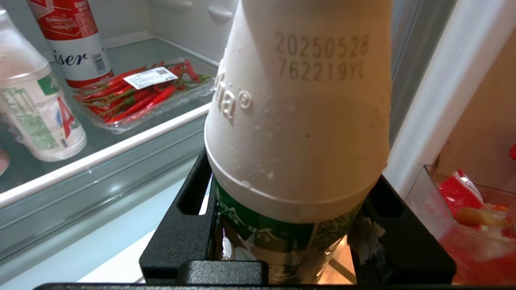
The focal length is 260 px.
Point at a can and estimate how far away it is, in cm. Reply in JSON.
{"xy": [73, 40], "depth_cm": 35.0}
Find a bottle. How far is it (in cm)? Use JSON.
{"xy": [298, 121], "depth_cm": 5.9}
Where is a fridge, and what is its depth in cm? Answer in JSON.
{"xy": [169, 24], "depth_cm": 53.7}
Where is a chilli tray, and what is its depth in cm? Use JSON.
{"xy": [140, 92], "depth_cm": 33.6}
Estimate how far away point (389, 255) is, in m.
0.070
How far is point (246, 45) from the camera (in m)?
0.059
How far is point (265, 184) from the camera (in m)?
0.068
